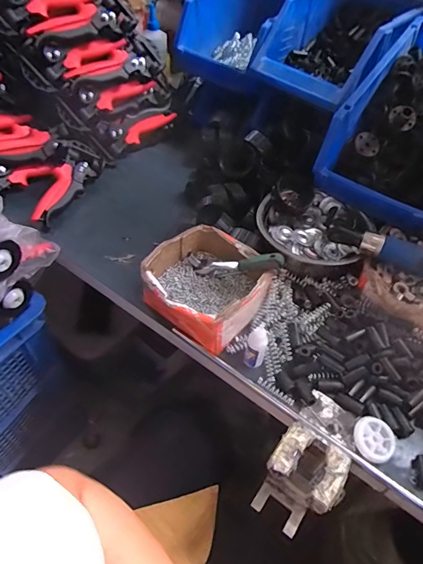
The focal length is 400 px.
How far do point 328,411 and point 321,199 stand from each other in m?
0.369

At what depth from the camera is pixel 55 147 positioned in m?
0.773

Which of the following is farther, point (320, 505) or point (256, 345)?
point (256, 345)

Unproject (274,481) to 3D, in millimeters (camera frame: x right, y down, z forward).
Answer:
(89, 282, 560)

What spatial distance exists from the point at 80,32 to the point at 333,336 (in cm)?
72.7

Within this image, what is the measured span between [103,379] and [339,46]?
93.0 cm

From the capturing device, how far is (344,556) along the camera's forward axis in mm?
609

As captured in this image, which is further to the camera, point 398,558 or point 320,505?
point 398,558

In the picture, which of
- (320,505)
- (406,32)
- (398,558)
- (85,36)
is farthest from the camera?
(85,36)

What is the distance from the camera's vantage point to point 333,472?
424 mm

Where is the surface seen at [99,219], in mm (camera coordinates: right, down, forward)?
(-205, -114, 726)

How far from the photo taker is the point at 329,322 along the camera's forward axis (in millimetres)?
555

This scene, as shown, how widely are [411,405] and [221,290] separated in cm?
29.6

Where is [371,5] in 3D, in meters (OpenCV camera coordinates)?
(0.351, -0.606, 0.869)

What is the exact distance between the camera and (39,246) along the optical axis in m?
0.644

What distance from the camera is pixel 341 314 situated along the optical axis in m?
0.556

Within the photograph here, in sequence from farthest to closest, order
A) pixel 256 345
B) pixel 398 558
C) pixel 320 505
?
pixel 398 558
pixel 256 345
pixel 320 505

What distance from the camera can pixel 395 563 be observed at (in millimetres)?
571

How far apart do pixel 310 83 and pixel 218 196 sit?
0.284 metres

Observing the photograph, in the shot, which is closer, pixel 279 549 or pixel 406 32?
pixel 406 32

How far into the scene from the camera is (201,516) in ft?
1.772

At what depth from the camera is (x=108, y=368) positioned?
1.007 m

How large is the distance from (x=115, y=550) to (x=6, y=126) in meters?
0.772
